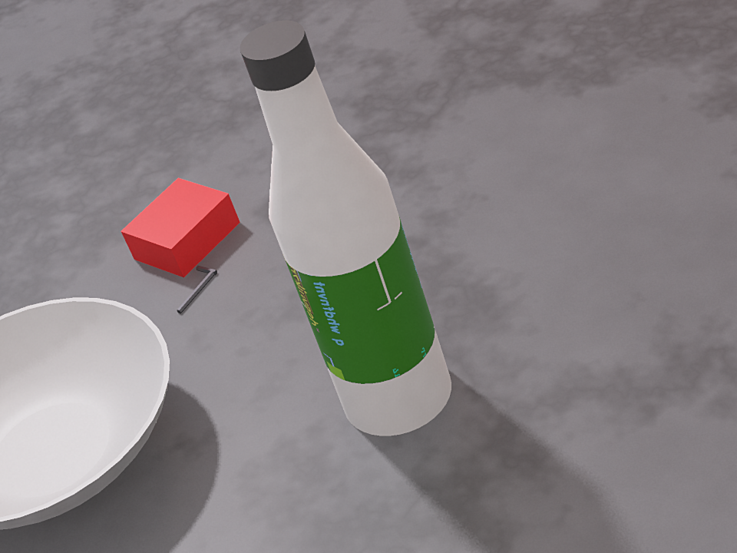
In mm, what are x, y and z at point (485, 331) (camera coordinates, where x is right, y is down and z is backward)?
(64, 30, -861)

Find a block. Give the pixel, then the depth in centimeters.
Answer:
[180,226], 96.3 centimeters

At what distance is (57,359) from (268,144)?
0.733ft

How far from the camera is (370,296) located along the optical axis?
0.76m

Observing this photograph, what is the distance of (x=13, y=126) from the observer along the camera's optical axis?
1.15m

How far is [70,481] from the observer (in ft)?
2.79

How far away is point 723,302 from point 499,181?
180 millimetres

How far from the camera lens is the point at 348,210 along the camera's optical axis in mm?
729

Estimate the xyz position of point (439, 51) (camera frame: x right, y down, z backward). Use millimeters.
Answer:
(49, -155, -1078)

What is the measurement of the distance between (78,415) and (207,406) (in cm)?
7.7

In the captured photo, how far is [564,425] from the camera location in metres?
0.80

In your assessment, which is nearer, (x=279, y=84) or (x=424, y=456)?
(x=279, y=84)

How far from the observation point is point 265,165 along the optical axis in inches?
40.58

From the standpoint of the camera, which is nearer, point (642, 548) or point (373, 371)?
point (642, 548)

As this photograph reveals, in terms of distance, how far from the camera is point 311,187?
723 millimetres

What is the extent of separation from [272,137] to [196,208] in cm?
26.2

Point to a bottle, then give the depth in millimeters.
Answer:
(345, 246), 736 millimeters

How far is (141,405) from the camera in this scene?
87.0 cm

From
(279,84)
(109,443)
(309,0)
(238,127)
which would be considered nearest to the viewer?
(279,84)
